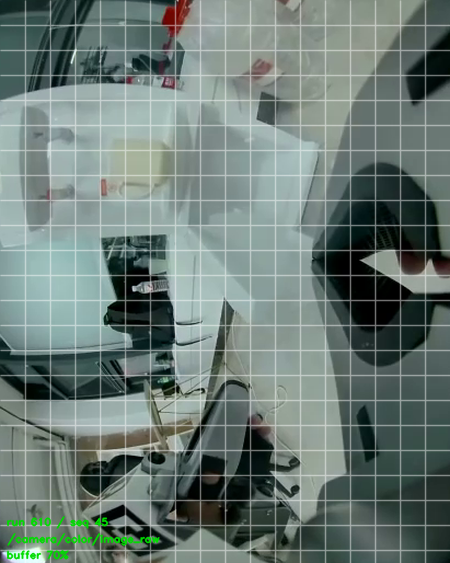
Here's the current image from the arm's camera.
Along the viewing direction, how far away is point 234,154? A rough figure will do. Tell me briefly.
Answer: Point 234,154 sits about 352 millimeters away.
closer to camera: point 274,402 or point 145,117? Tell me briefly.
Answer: Point 145,117, by the look of it.
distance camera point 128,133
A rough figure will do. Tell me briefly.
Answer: That's 218 millimeters.
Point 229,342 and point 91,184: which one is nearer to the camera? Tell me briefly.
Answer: point 91,184
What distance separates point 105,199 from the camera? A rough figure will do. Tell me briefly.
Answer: 277 millimeters or so.
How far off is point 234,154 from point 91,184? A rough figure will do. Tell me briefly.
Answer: It comes to 344 millimeters.
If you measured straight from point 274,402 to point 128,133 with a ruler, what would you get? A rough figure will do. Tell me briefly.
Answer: About 1253 millimeters, straight-line.
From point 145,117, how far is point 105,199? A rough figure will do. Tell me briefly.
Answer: Roughly 184 millimeters.
